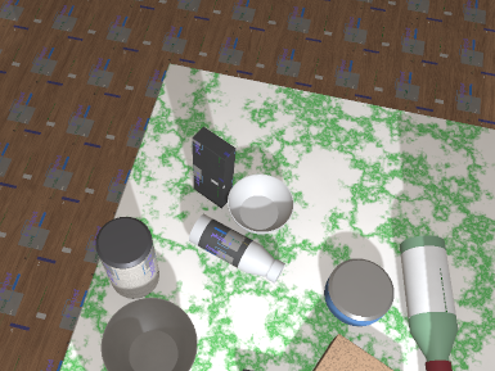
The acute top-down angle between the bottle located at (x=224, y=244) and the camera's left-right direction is 29°.
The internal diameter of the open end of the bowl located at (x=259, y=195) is 0.09 m.
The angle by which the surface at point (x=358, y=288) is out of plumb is 90°.
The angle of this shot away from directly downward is 30°.
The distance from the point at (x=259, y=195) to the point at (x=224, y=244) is 0.11 m.
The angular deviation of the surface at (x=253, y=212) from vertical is 90°.
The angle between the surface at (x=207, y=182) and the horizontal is 90°.
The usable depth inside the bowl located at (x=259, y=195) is 0.03 m.
